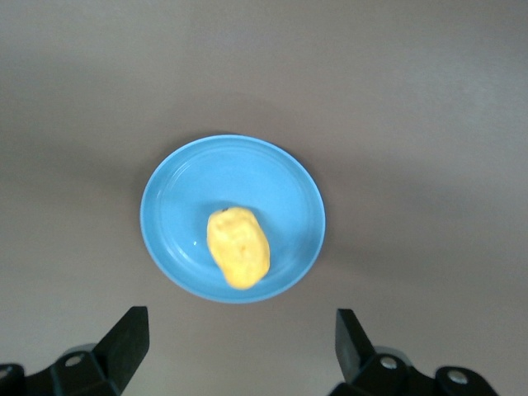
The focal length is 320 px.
> If an opening were sized for the yellow potato but the blue plate near (215,173) needed to pass through, would it be too wide or too narrow?
[A] too wide
[B] too narrow
[B] too narrow
> If the arm's fingers were set just wide enough for the blue plate near (215,173), would they be too narrow for the yellow potato?
[A] no
[B] yes
[A] no
